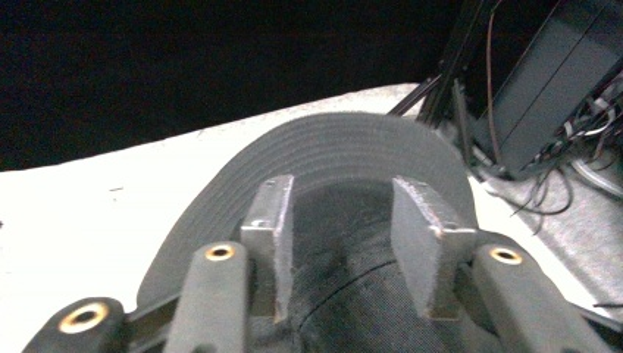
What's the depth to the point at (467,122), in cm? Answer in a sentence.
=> The camera is separated from the point at (467,122) by 134.4 centimeters.
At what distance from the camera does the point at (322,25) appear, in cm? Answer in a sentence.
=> The estimated depth of the point at (322,25) from the camera is 101.2 centimeters.
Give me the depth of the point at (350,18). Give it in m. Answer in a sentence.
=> The distance between the lens and the point at (350,18) is 1.027 meters.
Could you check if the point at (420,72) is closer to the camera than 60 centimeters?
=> No
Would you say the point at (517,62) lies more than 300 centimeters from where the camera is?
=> No
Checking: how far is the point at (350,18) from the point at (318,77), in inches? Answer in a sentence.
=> The vector from the point at (350,18) to the point at (318,77) has a length of 8.8 inches.
